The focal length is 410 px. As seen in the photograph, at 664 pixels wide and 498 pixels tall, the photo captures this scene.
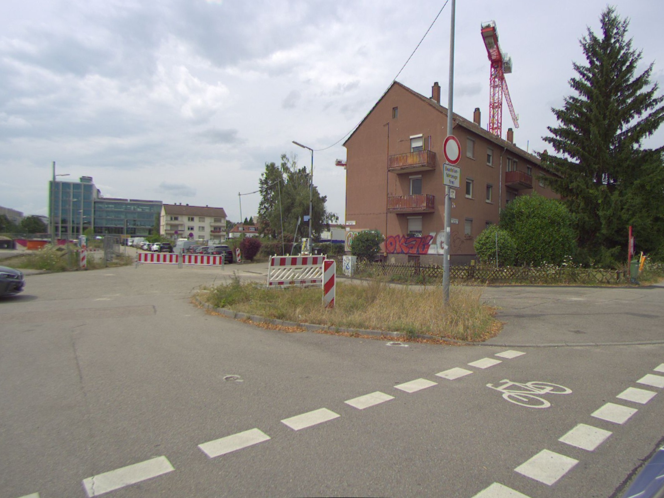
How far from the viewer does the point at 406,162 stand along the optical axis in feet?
91.4

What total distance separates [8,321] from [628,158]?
34.7 meters

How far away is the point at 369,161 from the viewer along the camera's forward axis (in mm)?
31471

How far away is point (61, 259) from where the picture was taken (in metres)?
26.1

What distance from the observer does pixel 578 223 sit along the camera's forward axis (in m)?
27.4

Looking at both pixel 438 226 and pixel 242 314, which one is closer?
pixel 242 314

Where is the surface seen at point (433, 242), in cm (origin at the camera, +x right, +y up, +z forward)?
(686, 43, 2761)

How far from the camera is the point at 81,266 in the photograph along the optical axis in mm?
24569

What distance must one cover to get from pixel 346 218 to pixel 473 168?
10.3 meters

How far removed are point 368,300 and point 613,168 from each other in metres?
27.6

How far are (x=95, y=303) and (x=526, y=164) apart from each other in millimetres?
35533

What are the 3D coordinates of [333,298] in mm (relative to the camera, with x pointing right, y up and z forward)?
(53, -1211, 10564)

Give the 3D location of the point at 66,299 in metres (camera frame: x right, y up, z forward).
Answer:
(-7.37, -1.36, 11.68)

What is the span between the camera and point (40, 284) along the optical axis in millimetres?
15482

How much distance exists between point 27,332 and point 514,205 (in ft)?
91.1

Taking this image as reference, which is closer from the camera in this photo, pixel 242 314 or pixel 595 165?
pixel 242 314

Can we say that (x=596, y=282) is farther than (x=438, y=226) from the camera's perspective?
No

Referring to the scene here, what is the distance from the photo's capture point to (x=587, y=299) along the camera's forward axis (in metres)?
11.0

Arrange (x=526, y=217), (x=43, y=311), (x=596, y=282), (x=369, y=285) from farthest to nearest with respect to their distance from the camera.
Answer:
1. (x=526, y=217)
2. (x=596, y=282)
3. (x=43, y=311)
4. (x=369, y=285)

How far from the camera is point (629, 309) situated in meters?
9.27

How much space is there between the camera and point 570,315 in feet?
28.3

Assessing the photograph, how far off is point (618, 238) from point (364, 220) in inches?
689

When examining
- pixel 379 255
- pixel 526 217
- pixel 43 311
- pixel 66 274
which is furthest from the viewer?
pixel 379 255
